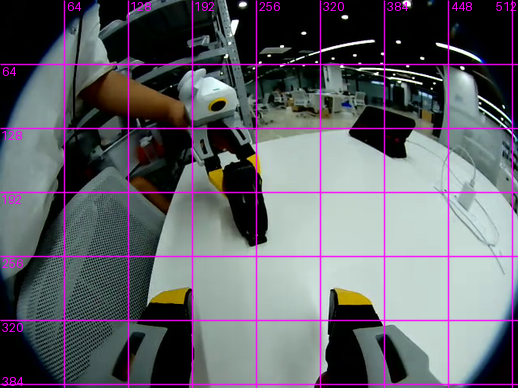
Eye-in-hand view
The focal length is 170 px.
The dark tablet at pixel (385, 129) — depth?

380 millimeters

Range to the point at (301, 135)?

558 millimeters

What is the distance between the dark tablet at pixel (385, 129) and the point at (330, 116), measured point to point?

4004 millimeters

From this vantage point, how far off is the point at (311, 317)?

134 millimeters

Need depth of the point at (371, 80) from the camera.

3392 millimeters

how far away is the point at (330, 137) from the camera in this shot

509 millimeters

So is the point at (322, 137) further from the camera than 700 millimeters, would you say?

no

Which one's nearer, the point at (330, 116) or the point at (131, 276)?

the point at (131, 276)

